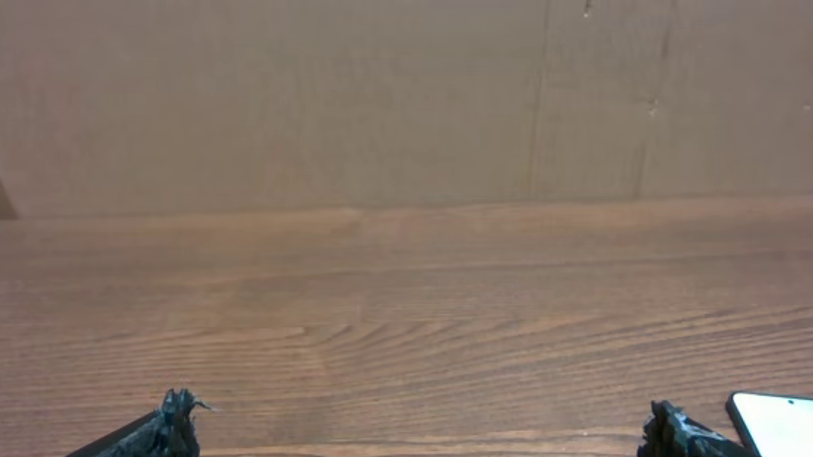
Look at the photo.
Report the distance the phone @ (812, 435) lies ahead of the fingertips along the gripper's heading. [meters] 0.141
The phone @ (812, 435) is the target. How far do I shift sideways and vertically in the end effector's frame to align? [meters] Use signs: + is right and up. [0.236, -0.148]
